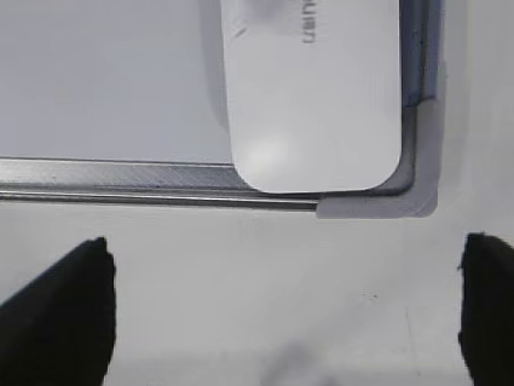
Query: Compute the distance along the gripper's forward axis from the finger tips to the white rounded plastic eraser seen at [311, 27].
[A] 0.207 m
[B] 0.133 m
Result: B
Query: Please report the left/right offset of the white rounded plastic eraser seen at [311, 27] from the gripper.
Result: 0.013 m right
